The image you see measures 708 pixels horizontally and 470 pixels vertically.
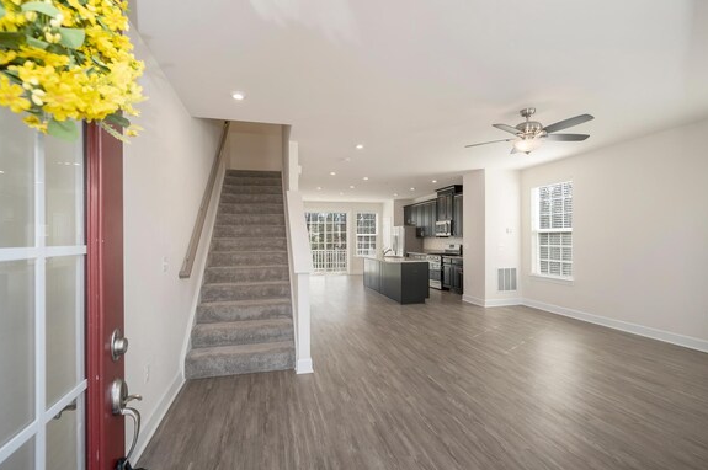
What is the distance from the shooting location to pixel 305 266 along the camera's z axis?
2960 millimetres

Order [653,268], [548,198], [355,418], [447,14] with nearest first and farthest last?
[447,14] → [355,418] → [653,268] → [548,198]

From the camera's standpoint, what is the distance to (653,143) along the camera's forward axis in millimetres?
4036

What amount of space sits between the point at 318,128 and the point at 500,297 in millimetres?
4792

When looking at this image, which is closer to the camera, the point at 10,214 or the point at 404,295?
the point at 10,214

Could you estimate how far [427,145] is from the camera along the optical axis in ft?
14.5

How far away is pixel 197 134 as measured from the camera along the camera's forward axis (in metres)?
3.41

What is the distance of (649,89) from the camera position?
2753mm

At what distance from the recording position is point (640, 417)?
7.34 ft

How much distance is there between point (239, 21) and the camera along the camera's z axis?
182cm

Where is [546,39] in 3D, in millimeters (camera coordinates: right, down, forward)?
(1248, -1265, 2030)

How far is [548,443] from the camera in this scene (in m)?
1.95

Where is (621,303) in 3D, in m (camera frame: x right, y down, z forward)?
(3.84, 0.99, 4.40)

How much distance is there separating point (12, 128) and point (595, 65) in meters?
3.25

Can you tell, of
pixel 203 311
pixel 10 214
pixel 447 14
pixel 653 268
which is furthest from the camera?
pixel 653 268

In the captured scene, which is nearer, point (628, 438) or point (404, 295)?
point (628, 438)

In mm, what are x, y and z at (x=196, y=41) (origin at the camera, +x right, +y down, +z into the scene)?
(-1032, -1262, 1990)

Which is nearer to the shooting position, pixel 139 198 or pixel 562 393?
pixel 139 198

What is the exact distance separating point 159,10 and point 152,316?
74.5 inches

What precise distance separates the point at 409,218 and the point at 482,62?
7.96m

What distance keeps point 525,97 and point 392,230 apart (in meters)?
7.96

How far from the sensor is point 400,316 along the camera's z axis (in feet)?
17.0

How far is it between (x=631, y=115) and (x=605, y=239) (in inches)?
78.9
